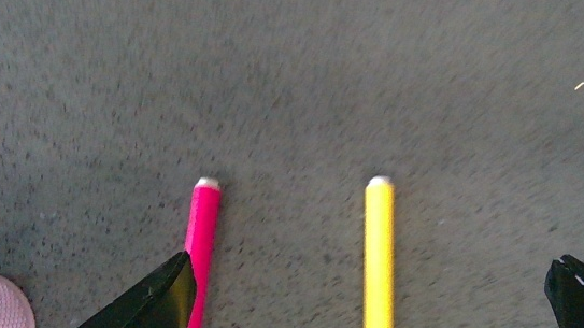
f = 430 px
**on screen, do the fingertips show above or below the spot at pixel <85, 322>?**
Above

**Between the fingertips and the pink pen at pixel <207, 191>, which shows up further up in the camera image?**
The pink pen at pixel <207, 191>

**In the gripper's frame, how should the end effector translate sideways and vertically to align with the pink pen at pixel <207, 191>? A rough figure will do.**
Left: 8 centimetres, down: 7 centimetres

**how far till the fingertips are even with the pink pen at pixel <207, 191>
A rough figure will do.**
About 14 centimetres

